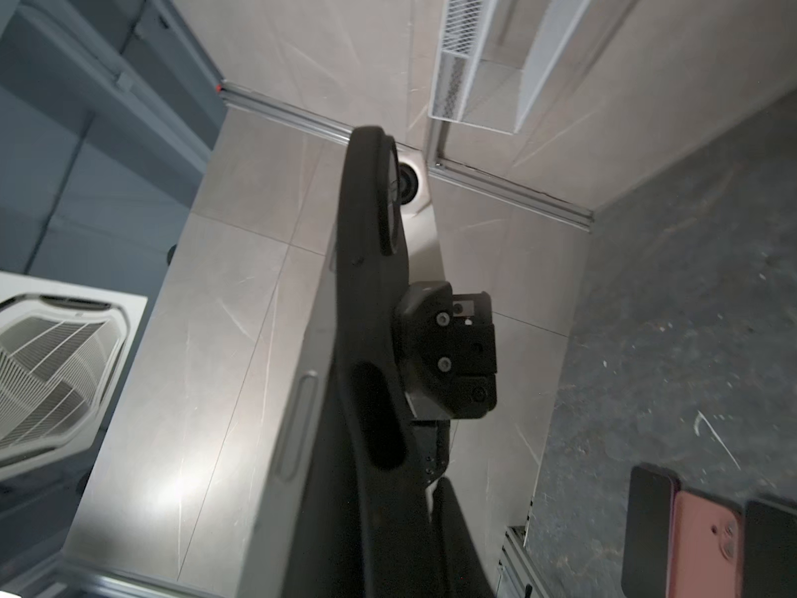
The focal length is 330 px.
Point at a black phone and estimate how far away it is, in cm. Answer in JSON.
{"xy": [653, 484], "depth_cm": 42.3}
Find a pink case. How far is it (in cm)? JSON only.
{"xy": [706, 540], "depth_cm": 34.5}
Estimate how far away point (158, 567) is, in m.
0.716
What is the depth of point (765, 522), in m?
0.299
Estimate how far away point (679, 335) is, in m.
0.456
